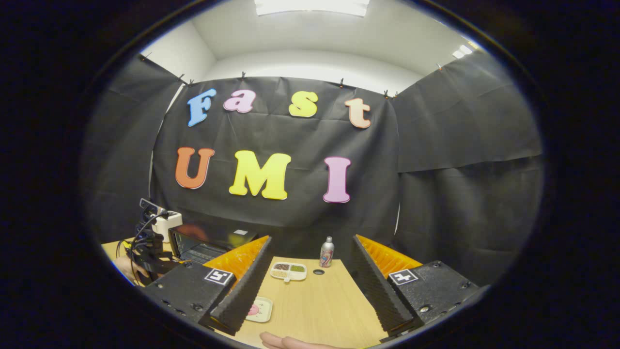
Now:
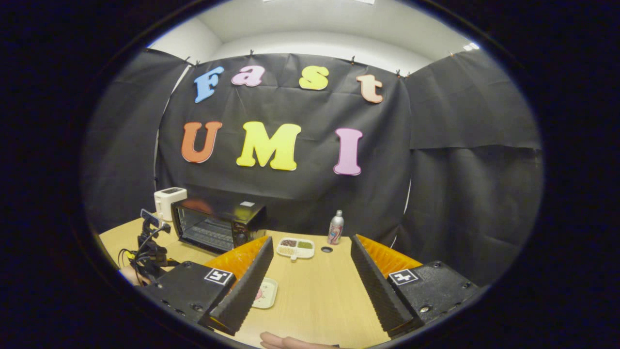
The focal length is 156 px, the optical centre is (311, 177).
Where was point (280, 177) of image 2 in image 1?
[272, 205]
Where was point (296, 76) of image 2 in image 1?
[286, 102]
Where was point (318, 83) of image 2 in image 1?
[308, 109]
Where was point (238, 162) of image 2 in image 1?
[231, 190]
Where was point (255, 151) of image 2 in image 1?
[247, 180]
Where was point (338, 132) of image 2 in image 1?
[327, 160]
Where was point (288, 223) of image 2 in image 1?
[281, 249]
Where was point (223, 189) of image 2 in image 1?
[216, 216]
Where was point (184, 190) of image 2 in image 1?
[179, 214]
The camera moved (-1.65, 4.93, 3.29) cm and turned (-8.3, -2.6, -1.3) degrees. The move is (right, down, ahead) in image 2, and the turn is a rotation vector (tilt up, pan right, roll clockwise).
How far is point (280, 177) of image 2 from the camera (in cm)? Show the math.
Same point in image 1: (272, 205)
Lens distortion: small
Without the rotation = (272, 205) rotated by (8.3, 2.6, 1.3) degrees = (280, 181)
Parallax in y = 181 − 177 = 4 px, too small to triangulate
Depth by eye ≈ 82.7 cm
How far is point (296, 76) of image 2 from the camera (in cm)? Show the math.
Same point in image 1: (286, 102)
Lens distortion: too large to triangulate
Depth by eye ≈ 80.1 cm
